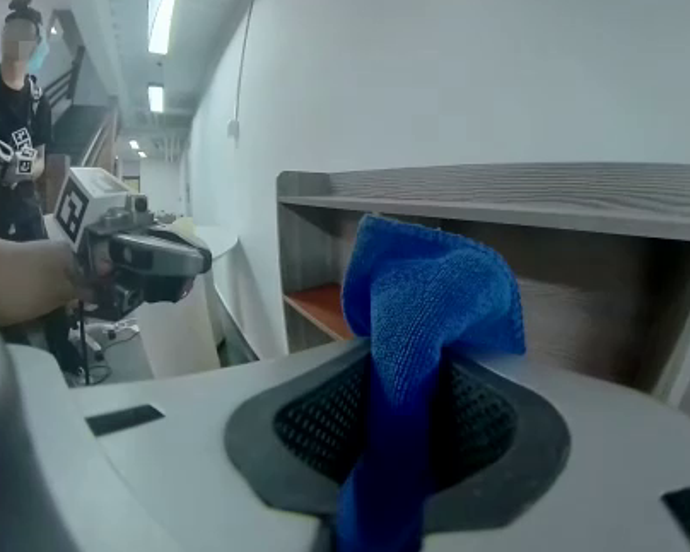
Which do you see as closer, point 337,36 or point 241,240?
point 337,36

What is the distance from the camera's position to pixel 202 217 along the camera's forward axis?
250.2 cm

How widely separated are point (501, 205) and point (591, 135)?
0.147 m

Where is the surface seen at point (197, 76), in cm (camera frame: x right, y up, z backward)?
(-210.5, 242.1, -264.1)

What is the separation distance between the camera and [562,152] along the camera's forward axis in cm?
20.0

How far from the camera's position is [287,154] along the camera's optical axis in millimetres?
763

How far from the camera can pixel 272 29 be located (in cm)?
80.2

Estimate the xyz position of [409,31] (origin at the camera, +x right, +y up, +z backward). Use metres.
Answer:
(0.091, 0.427, -0.316)

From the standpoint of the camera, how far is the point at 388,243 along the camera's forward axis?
11.2cm

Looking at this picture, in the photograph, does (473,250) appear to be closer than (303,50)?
Yes

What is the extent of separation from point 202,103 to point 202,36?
0.701m

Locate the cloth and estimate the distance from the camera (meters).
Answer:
[429, 299], 0.094 meters

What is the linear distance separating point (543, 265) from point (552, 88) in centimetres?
22.4

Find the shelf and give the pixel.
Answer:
(634, 205)

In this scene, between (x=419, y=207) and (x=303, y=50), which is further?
(x=303, y=50)

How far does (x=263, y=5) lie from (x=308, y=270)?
4.611 ft

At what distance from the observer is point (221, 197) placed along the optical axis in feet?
5.528

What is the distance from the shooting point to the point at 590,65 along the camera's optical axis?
137mm

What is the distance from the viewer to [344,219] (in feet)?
1.911
